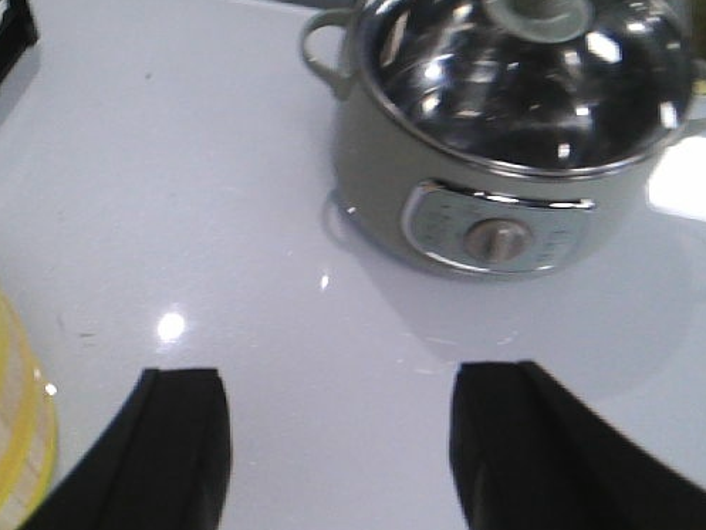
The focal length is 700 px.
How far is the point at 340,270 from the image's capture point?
0.546m

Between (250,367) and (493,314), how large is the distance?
188 mm

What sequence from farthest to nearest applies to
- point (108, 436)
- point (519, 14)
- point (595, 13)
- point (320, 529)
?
point (595, 13) > point (519, 14) > point (320, 529) > point (108, 436)

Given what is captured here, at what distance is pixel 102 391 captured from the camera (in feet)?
1.536

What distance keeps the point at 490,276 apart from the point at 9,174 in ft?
1.286

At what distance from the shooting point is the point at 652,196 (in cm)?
62.8

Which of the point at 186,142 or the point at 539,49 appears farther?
the point at 186,142

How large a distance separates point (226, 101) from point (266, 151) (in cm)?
7.0

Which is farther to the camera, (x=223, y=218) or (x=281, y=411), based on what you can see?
(x=223, y=218)

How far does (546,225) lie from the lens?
460 mm

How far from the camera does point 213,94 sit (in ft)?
2.091

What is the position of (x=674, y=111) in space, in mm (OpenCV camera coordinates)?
(213, -102, 474)

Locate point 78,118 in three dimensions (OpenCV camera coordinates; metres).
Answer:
(-0.241, -0.129, 0.602)

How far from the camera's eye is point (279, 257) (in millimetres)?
546

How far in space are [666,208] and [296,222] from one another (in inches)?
12.73

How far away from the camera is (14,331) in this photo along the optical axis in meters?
0.391

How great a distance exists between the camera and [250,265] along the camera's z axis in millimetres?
539

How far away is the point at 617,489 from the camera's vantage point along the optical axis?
0.266ft

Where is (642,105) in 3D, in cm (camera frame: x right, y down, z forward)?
(19.5, -10.8, 47.9)

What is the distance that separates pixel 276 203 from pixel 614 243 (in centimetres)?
28.2

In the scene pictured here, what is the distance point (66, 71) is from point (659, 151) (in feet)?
1.653

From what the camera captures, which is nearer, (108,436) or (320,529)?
(108,436)

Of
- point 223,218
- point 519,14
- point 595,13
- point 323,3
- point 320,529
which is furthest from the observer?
point 323,3
